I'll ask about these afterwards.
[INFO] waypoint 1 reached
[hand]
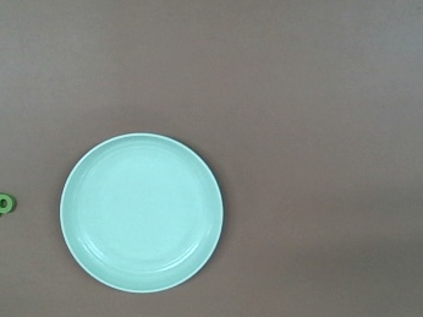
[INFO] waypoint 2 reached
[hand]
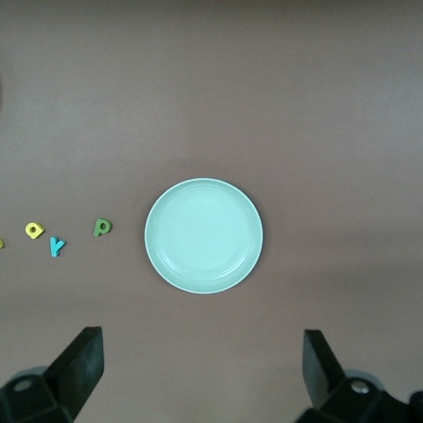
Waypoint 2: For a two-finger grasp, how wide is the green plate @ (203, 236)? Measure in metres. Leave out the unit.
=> 0.199
